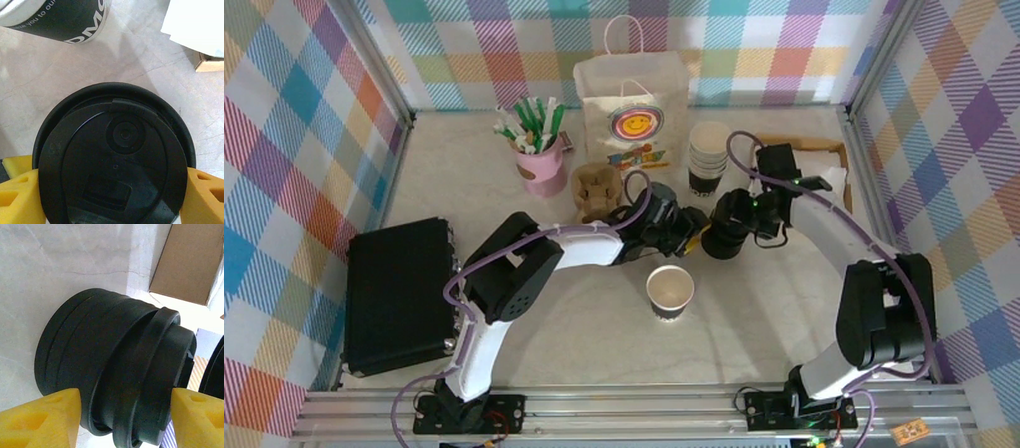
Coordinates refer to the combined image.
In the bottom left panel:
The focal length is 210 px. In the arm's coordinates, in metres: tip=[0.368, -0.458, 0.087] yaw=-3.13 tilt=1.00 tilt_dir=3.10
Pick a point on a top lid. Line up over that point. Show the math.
Top lid: pixel (156, 373)
Where the gripper would land: (108, 391)
Gap right in the image ≈ 0.016 m
Gap up in the image ≈ 0.006 m
Image right, in the arm's axes = (cos(yaw), sin(yaw)) = (cos(-3.13), sin(-3.13)) = (-1.000, -0.012)
Image up, in the arm's axes = (-sin(yaw), cos(yaw)) = (0.012, -1.000)
Move = gap right × image right + gap up × image up = 0.016 × (-1.000, -0.012) + 0.006 × (0.012, -1.000) = (-0.016, -0.006) m
New position = tip + move = (0.368, -0.458) + (-0.016, -0.006) = (0.352, -0.464) m
Length of the move = √((-0.016)² + (-0.006)²) = 0.017 m
Lined up already (within 0.02 m)? 0.017 < 0.02, so yes
